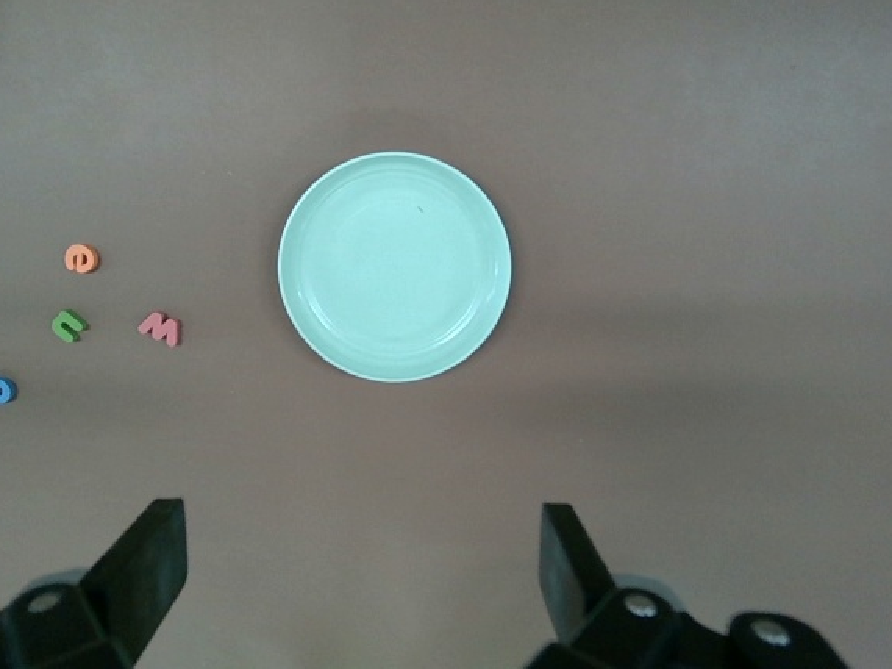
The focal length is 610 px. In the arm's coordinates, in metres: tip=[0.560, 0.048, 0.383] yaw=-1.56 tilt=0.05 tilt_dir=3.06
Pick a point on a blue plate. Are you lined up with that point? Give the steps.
Blue plate: pixel (396, 258)
Spot straight below the gripper: (394, 291)
Offset right in the picture ≈ 0.002 m
Offset up in the picture ≈ 0.029 m
Picture right, in the arm's axes = (cos(yaw), sin(yaw)) = (cos(-1.56), sin(-1.56)) = (0.011, -1.000)
Picture up, in the arm's axes = (-sin(yaw), cos(yaw)) = (1.000, 0.011)
Move = offset right · picture right + offset up · picture up = 0.002 · (0.011, -1.000) + 0.029 · (1.000, 0.011) = (0.029, -0.002) m
New position = tip + move = (0.560, 0.048) + (0.029, -0.002) = (0.589, 0.046) m
Distance to move = √(0.029² + (-0.002)²) = 0.029 m
Lined up (within 0.02 m)? 0.029 ≥ 0.02, so no
